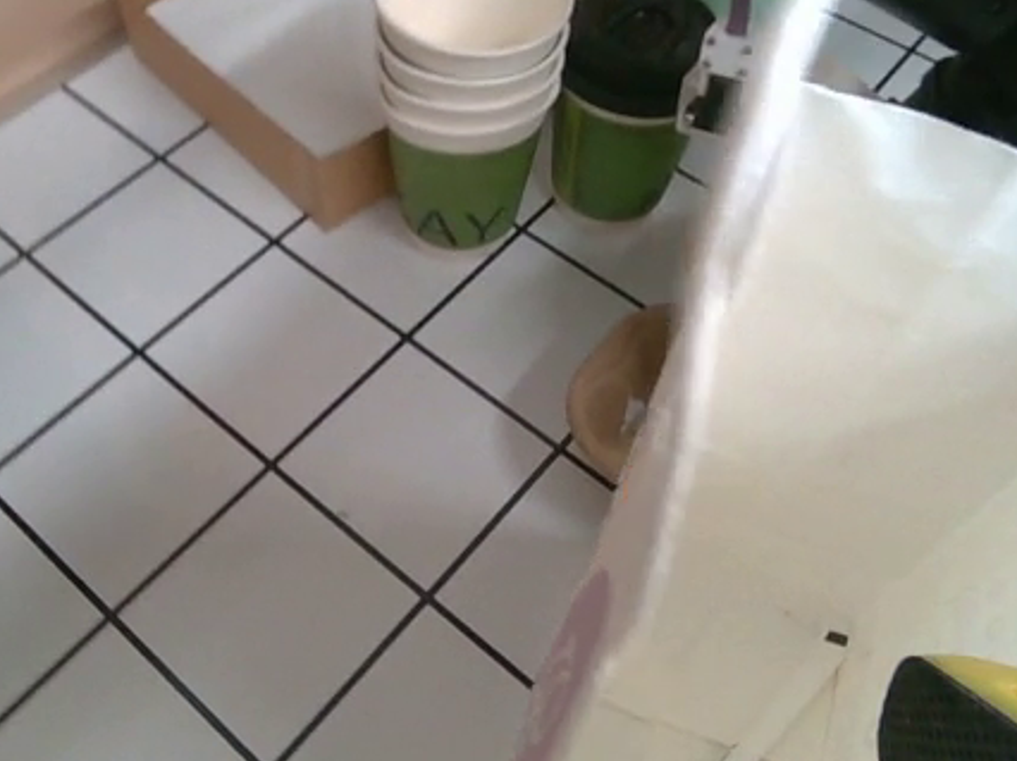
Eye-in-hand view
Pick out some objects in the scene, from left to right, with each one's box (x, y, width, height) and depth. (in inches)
green paper cup: [377, 31, 189, 79], 16.4 in
green paper cup: [389, 124, 151, 126], 18.9 in
green paper cup: [551, 91, 137, 131], 19.4 in
brown bowl: [566, 305, 110, 177], 18.3 in

